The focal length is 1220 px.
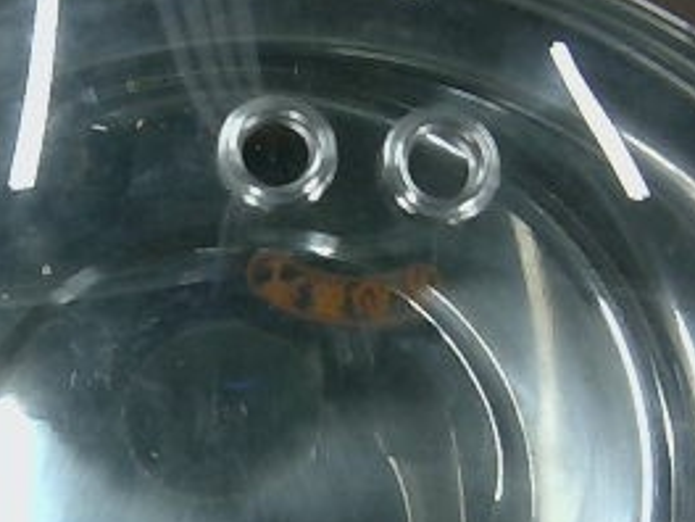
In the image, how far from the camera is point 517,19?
184mm

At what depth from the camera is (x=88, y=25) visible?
0.589 feet

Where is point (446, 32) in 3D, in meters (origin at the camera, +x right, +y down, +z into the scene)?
(0.015, -0.034, 0.188)

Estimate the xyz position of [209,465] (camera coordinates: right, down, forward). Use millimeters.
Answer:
(-27, 41, 239)

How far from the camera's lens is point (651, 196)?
204 millimetres

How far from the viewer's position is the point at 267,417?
0.240 meters

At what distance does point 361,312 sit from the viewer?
238mm

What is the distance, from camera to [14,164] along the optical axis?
19.4 centimetres

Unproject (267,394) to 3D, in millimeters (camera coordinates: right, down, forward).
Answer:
(-16, 26, 239)

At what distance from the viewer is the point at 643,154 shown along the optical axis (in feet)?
0.645

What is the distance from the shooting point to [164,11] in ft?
0.596

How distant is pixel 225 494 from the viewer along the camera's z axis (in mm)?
241
